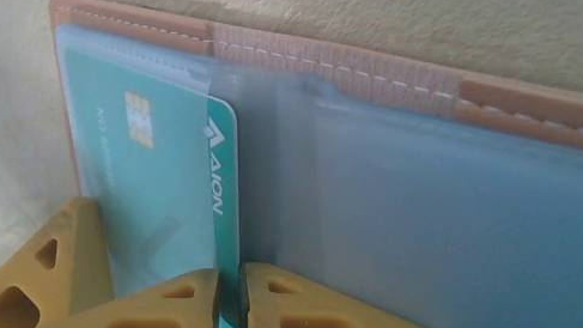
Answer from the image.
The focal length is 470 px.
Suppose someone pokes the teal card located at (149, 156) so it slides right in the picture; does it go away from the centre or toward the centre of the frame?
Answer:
toward the centre
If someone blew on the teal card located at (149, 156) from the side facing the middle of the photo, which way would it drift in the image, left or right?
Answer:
left
